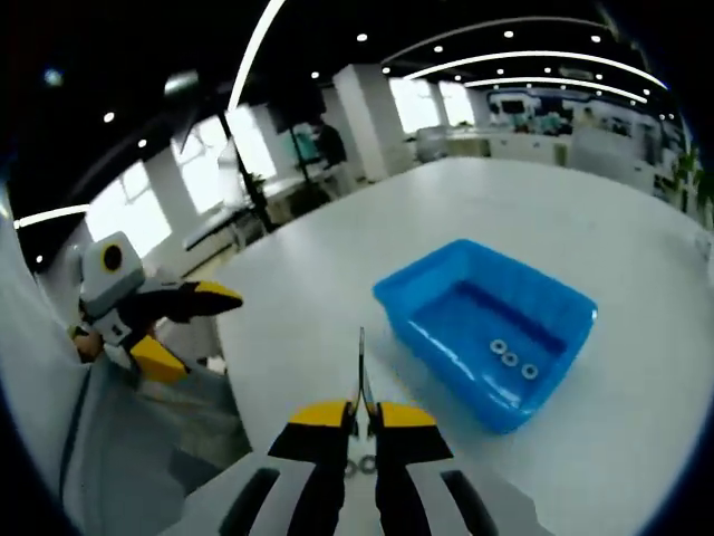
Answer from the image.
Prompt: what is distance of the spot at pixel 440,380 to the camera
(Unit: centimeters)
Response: 17.7 cm

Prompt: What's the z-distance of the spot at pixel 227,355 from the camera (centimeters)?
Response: 28.1 cm

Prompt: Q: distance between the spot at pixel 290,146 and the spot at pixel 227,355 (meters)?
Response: 1.920 m

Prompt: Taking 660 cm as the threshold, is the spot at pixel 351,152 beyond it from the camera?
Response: No

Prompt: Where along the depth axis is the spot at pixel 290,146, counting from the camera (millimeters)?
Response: 1675 mm

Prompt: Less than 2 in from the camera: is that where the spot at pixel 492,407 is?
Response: No

